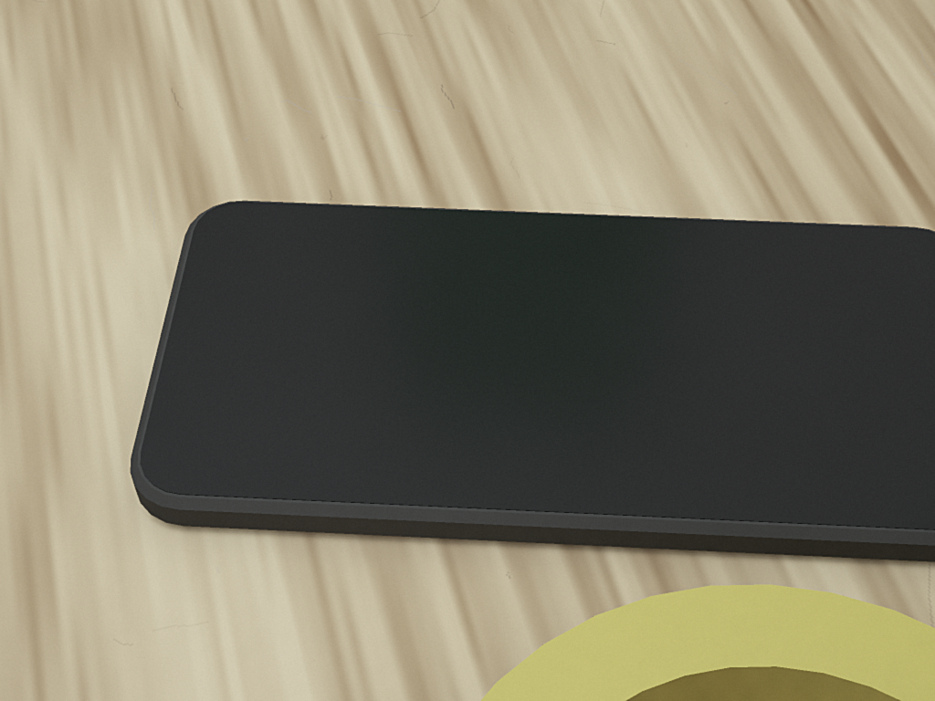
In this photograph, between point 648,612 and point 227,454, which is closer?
point 648,612

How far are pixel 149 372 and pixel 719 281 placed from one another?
0.351ft

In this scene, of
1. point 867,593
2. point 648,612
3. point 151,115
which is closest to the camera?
point 648,612

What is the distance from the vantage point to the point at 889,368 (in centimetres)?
26.8

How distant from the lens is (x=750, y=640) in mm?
217

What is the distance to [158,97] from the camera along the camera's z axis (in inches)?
12.88

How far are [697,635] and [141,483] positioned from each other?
3.83 inches

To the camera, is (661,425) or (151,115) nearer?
(661,425)

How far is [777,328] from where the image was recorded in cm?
27.4

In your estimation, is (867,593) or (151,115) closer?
(867,593)

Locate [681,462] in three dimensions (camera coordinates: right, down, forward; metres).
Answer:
(0.036, 0.019, 0.256)

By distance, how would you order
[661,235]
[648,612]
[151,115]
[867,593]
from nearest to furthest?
[648,612] → [867,593] → [661,235] → [151,115]

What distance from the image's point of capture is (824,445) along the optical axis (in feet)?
0.84

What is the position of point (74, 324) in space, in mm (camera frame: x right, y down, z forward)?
(-74, -5, 286)

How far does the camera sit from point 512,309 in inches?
10.92

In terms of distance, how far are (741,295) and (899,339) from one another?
29 mm

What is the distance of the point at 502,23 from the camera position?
343mm

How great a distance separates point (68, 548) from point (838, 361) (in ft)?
0.45

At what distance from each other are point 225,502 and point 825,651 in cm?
10.0

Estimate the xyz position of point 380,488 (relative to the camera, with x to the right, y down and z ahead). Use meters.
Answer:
(-0.015, 0.023, 0.252)

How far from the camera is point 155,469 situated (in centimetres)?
25.5

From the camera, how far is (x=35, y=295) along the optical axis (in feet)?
0.95

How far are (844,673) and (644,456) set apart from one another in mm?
56
